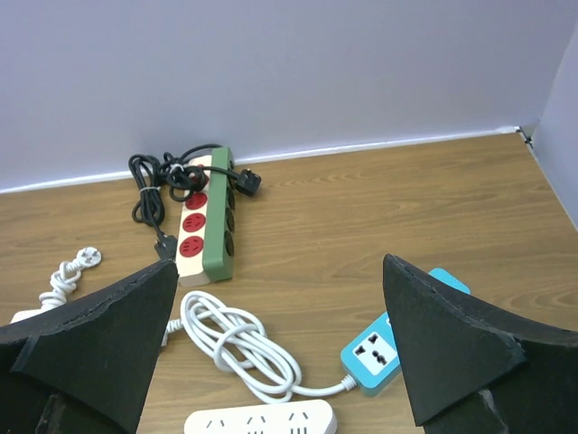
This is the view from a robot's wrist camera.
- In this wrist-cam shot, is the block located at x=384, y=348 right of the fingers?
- yes
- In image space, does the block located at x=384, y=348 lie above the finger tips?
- no
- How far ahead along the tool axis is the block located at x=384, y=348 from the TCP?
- about 0.051 meters
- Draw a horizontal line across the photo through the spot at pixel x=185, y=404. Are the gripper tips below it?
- no
